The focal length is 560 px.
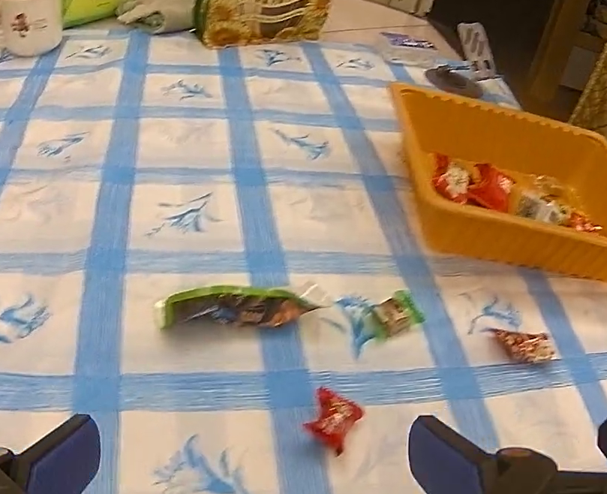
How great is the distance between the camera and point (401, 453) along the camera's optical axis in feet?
1.056

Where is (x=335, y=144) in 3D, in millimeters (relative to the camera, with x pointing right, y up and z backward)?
(33, 105, -570)

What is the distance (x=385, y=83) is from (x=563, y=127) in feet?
0.790

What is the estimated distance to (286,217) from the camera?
467 mm

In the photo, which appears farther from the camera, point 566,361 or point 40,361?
point 566,361

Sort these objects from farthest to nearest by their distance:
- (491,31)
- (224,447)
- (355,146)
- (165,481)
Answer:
1. (491,31)
2. (355,146)
3. (224,447)
4. (165,481)

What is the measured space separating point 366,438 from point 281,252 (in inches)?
6.48

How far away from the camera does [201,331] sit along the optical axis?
363mm

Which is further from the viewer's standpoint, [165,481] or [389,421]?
[389,421]

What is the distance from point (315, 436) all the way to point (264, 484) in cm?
4.0

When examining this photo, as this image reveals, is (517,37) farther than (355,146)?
Yes

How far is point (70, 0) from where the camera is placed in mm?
685

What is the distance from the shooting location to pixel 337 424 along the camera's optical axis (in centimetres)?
30.7

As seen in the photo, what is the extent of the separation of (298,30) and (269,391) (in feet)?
1.917

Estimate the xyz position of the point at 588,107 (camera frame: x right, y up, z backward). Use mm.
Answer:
(595, 295, -1034)

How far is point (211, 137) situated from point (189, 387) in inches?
11.33

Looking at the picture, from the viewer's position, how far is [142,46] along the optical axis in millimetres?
680

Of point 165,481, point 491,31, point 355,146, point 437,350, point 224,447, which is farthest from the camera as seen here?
point 491,31

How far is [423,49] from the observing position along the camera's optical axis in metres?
0.773

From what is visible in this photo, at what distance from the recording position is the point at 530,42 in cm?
117.8

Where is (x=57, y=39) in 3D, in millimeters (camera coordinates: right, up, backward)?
(-313, 276, -644)

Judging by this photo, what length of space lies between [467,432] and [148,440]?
20.1cm

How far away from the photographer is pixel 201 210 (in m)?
0.456
